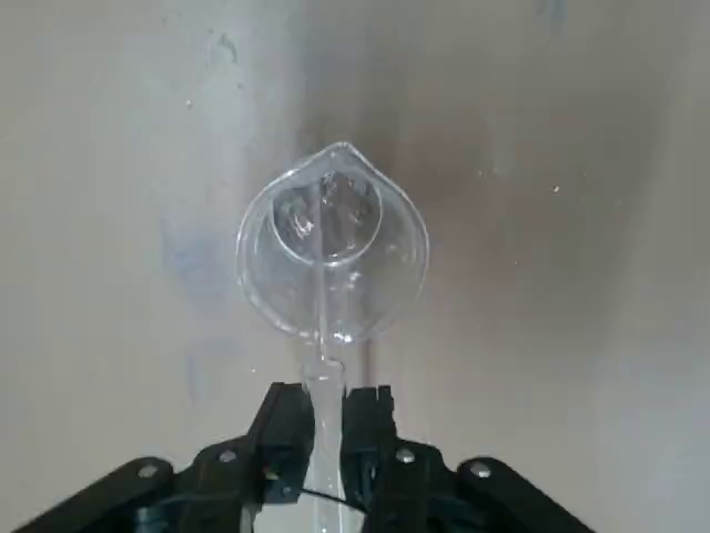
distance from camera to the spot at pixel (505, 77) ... 0.248 m
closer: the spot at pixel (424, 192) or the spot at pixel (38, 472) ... the spot at pixel (424, 192)
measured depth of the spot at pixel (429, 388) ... 0.317 m
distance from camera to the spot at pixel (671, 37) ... 0.248 m
